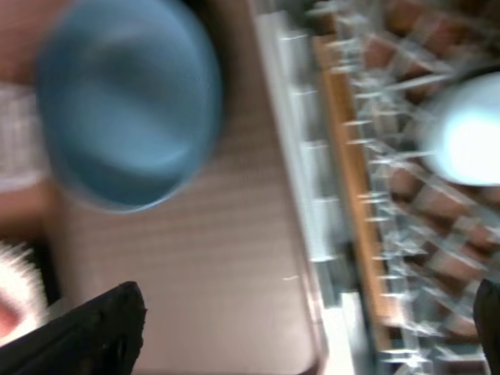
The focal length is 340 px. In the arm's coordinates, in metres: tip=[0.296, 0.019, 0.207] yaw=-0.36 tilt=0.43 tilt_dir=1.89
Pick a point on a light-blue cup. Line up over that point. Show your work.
Light-blue cup: pixel (130, 87)
Going straight down, the gripper lands at: (369, 204)
Error right in the image ≈ -0.248 m
Error up in the image ≈ 0.109 m
Image right, in the arm's axes = (cos(yaw), sin(yaw)) = (cos(-0.36), sin(-0.36)) = (0.936, -0.352)
Image up, in the arm's axes = (-sin(yaw), cos(yaw)) = (0.352, 0.936)
Move = error right · image right + error up · image up = -0.248 · (0.936, -0.352) + 0.109 · (0.352, 0.936) = (-0.194, 0.189) m
Target = tip + move = (0.296, 0.019) + (-0.194, 0.189) = (0.102, 0.208) m
Length of the move = √((-0.194)² + 0.189²) = 0.271 m
Already lined up (within 0.02 m)? 0.271 ≥ 0.02, so no
